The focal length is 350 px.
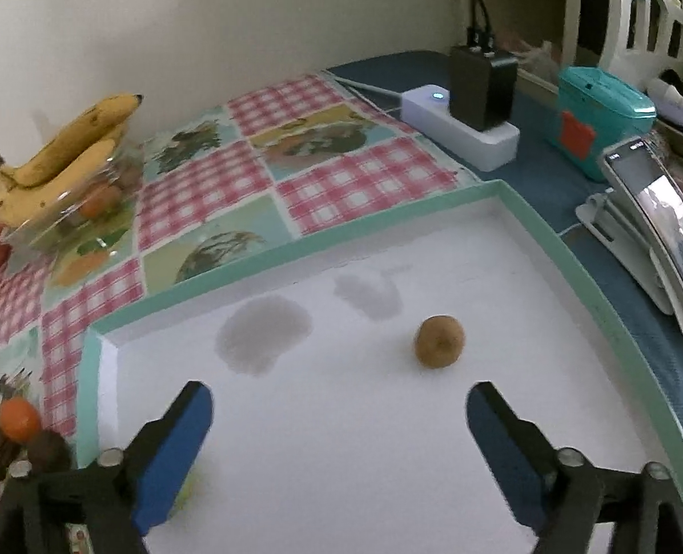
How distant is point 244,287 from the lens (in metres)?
0.208

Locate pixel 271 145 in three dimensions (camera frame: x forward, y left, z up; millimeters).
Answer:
(321, 68, 129)

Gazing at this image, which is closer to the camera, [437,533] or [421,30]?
[437,533]

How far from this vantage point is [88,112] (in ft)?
0.866

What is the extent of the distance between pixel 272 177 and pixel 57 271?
237 millimetres

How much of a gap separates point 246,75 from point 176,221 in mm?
266

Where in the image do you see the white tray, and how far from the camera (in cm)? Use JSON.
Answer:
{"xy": [586, 336], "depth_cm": 16.3}

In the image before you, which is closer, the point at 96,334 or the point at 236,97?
the point at 96,334

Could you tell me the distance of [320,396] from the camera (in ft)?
0.561

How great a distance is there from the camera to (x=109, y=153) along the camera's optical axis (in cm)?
28.5

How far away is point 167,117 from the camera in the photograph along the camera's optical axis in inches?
15.53

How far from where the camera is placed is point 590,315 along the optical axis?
0.519 feet

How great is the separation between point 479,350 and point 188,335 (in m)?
0.172

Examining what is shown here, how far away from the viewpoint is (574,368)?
0.513ft

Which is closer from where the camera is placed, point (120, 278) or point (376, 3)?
point (120, 278)

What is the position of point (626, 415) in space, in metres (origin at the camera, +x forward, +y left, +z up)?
(0.132, -0.156, -0.073)

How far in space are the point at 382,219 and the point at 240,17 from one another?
0.362 meters

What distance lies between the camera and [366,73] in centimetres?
41.1

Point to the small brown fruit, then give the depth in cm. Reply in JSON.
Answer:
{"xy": [440, 341], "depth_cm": 15.8}
